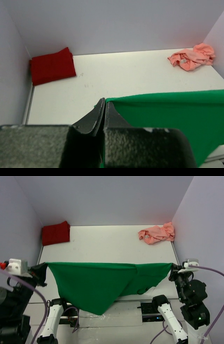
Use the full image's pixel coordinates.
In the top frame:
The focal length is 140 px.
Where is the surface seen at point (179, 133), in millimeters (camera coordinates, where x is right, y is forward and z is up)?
(16, 33, -12)

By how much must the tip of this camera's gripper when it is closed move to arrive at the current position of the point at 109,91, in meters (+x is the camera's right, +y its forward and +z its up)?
(-0.007, 0.573, -0.017)

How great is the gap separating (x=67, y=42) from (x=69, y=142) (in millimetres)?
853

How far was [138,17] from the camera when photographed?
764 mm

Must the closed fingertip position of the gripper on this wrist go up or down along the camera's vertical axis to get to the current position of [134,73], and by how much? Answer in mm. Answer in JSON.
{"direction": "up", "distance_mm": 89}

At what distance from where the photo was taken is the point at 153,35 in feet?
2.876

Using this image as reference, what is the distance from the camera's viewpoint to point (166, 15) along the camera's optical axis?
0.789 meters

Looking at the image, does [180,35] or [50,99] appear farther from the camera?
[180,35]

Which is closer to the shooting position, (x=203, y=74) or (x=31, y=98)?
(x=31, y=98)

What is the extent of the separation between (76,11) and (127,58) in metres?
0.402

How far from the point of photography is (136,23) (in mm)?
792

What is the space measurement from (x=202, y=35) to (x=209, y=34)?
4.3 cm

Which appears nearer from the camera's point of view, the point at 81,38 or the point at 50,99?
the point at 50,99

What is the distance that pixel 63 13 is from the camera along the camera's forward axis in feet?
2.224

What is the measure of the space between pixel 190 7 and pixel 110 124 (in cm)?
95.9

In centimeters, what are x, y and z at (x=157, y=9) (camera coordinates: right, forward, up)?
(25.3, 75.0, 41.8)

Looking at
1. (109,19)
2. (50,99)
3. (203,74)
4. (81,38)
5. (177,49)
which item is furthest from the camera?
(177,49)

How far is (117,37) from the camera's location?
2.757 ft

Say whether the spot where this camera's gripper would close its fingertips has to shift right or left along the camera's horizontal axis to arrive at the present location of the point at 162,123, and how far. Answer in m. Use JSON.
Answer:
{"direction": "right", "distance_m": 0.061}

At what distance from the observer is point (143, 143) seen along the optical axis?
31mm

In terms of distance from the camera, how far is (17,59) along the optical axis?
2.161ft

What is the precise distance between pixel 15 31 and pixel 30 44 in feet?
0.351

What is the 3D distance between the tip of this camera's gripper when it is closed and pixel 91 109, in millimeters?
519

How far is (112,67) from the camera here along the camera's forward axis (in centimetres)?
83.7

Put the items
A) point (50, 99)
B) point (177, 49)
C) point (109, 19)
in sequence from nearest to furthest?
point (50, 99) < point (109, 19) < point (177, 49)

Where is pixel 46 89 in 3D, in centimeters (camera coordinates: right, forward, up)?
(-33.5, 70.2, -2.5)

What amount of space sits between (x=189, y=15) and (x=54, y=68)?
0.856m
